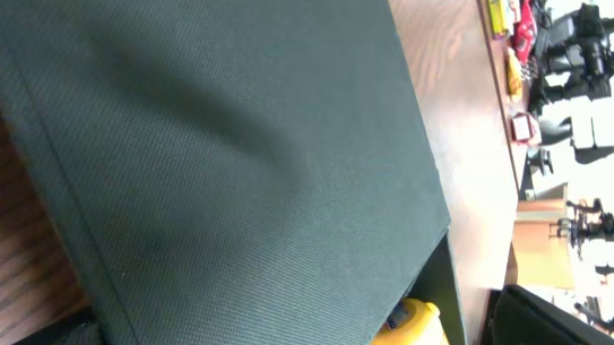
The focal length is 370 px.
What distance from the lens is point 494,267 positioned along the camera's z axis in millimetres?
645

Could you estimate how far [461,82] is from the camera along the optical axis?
1.859 ft

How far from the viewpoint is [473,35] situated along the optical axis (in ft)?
2.124

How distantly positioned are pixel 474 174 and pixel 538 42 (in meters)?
0.885

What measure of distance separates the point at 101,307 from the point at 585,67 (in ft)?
4.731

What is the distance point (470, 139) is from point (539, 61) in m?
0.884

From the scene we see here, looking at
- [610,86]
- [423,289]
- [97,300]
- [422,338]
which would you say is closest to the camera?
[97,300]

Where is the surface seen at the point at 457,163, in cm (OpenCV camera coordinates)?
(21.6, -1.3, 51.7)

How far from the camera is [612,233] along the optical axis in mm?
1854

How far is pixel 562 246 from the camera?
207.0 cm

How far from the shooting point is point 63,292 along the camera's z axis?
0.449ft

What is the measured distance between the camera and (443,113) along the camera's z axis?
48.8 centimetres

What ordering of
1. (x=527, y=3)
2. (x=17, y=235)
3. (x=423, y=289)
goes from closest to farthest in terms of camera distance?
(x=17, y=235), (x=423, y=289), (x=527, y=3)

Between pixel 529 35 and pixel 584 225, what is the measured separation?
1.575 m

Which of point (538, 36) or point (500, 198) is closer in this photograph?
point (500, 198)

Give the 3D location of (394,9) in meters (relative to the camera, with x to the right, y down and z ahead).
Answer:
(0.093, -0.174, 0.387)

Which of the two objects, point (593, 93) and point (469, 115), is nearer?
point (469, 115)

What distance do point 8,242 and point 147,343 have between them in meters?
0.074

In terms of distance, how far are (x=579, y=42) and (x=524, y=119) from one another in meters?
0.567

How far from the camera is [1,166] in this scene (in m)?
0.126

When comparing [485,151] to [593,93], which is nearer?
[485,151]

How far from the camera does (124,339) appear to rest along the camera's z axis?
0.291 feet

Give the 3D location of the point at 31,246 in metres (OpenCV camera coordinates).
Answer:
(-0.096, 0.026, 0.131)
